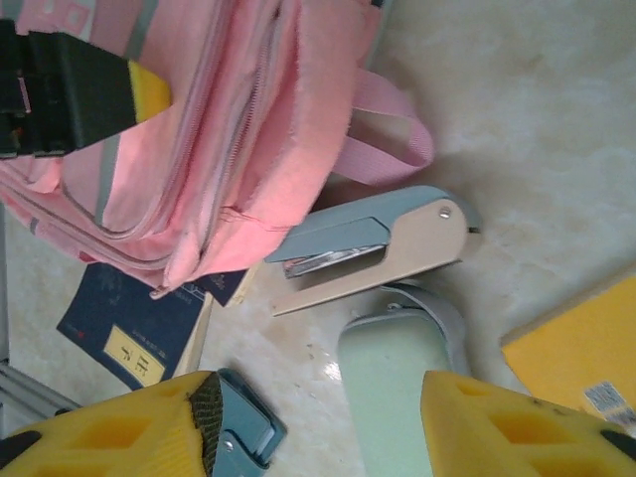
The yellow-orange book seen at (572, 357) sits 17.4 cm from the gripper's fingertips.
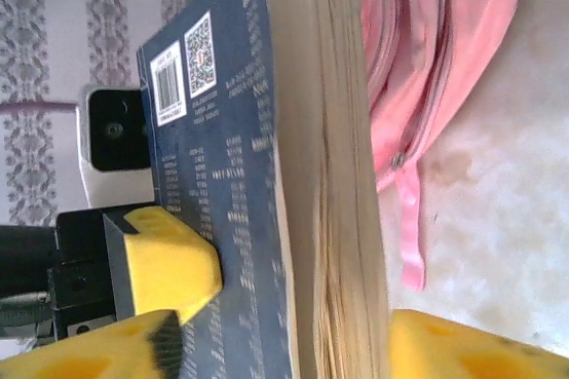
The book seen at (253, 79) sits 6.7 cm from the gripper's fingertips.
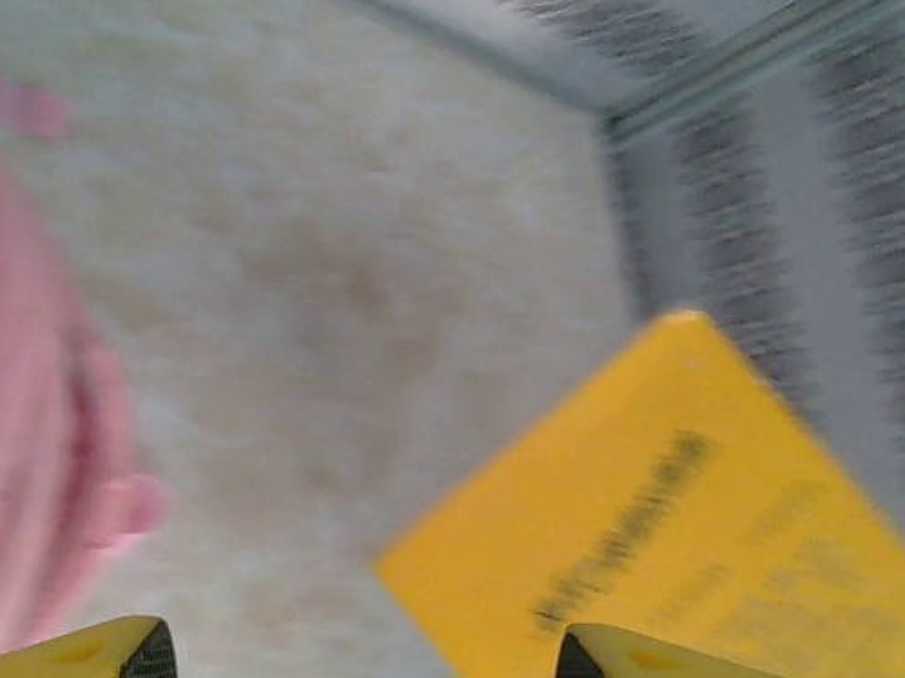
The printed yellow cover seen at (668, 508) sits 16.9 cm from the gripper's fingertips.
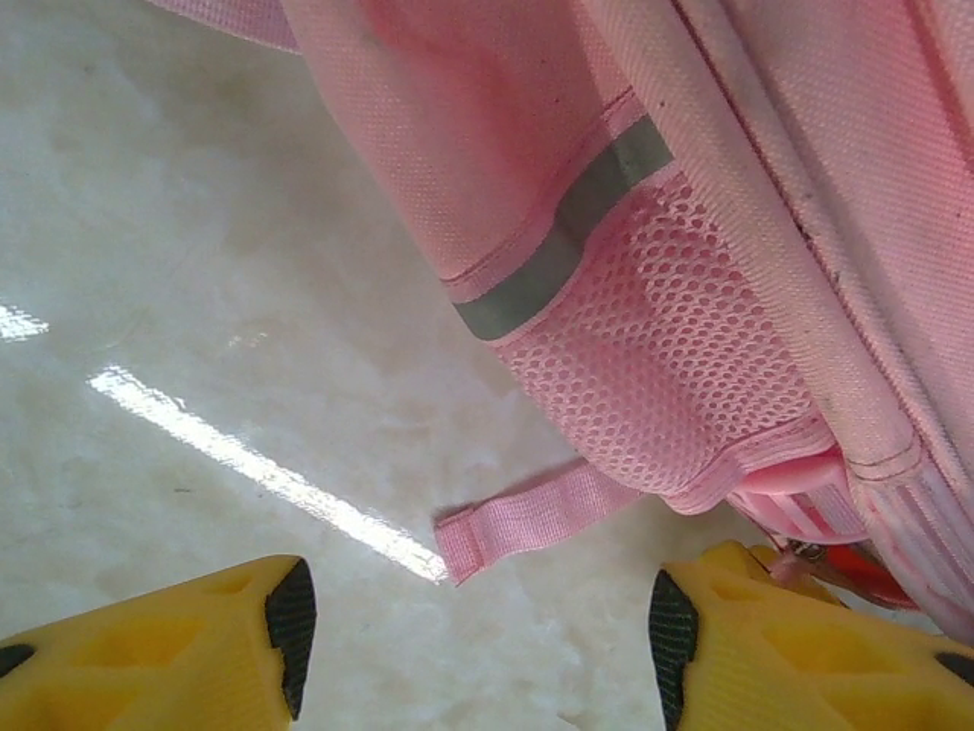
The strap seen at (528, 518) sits 12.7 cm from the gripper's fingertips.
